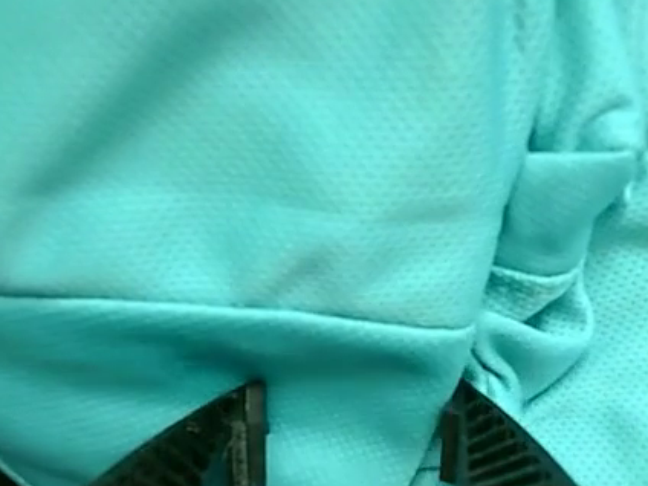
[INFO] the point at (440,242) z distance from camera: 0.118 meters
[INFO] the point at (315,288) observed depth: 0.118 meters
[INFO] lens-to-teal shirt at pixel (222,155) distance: 0.122 meters
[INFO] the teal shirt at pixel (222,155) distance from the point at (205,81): 0.012 meters
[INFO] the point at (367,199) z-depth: 0.116 meters
